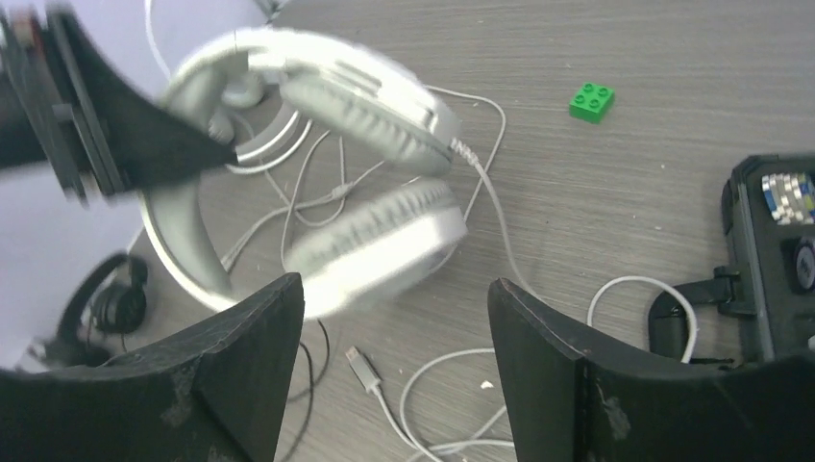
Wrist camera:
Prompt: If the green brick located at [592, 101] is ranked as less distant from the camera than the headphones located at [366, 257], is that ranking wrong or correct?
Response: wrong

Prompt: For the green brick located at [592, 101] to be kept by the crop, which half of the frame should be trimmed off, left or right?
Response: left

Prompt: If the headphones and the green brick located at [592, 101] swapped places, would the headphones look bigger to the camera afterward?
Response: no

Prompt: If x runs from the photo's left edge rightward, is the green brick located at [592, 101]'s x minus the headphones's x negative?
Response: no

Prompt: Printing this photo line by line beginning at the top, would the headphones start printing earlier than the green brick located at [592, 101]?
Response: no

